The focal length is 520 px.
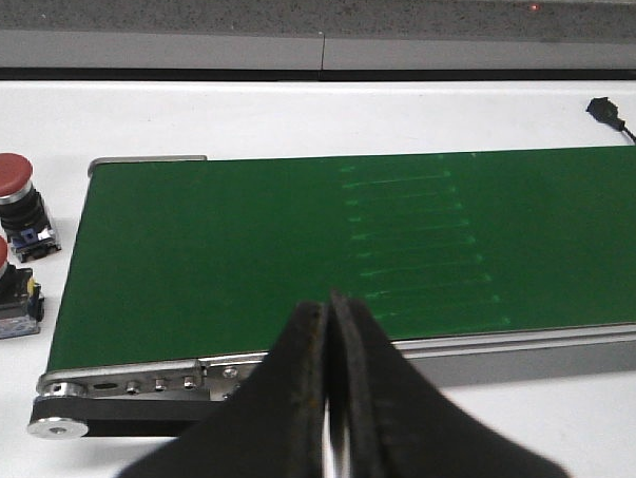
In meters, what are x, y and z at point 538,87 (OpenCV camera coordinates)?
(0.242, -0.167, 0.561)

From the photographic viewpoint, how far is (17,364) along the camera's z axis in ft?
1.119

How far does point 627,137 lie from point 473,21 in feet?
0.634

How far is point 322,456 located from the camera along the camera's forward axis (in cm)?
7.4

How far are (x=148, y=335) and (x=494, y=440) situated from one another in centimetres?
24.9

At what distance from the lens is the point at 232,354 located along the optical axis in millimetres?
283

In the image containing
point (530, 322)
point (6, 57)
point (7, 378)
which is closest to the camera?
point (530, 322)

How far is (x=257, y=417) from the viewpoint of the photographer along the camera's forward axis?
7.1cm

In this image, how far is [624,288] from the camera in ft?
1.062

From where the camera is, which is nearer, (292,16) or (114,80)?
(292,16)

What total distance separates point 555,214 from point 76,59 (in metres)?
0.460

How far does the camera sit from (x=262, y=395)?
0.255 ft

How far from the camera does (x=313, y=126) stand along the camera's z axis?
502mm

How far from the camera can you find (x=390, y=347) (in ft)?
0.308

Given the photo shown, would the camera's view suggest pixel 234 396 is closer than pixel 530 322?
Yes

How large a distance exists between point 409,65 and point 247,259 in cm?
33.3

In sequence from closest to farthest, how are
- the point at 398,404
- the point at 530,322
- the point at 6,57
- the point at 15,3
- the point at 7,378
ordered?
the point at 398,404
the point at 530,322
the point at 7,378
the point at 15,3
the point at 6,57

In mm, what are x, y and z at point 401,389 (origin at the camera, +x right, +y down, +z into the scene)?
(13, 23, 79)

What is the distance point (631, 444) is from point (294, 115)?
0.381 meters

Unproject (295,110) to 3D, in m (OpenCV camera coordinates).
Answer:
(-0.022, -0.129, 0.515)

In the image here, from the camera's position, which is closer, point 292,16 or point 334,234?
point 334,234

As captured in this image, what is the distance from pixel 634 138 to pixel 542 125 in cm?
8.8

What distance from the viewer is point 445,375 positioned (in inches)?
13.81
